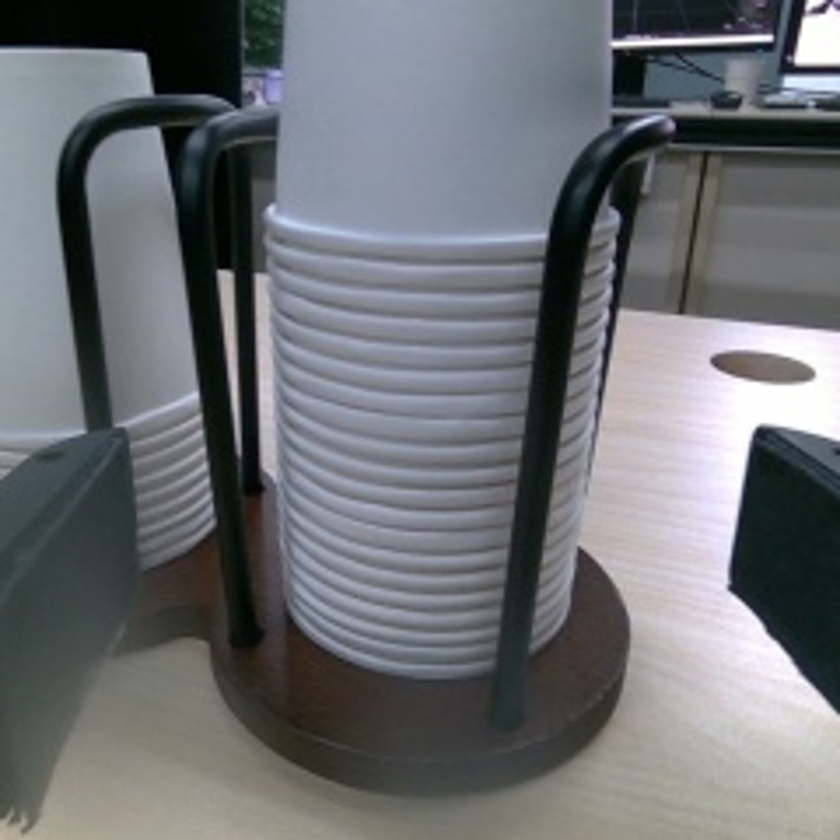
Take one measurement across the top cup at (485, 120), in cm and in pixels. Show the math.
Actual size ≈ 6.1 cm
Edge pixels: (281, 120), (607, 120)
Size in the image = 607 − 281 = 326 px
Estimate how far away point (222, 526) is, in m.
0.17
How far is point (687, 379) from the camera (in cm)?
37.6
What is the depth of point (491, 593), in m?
0.16
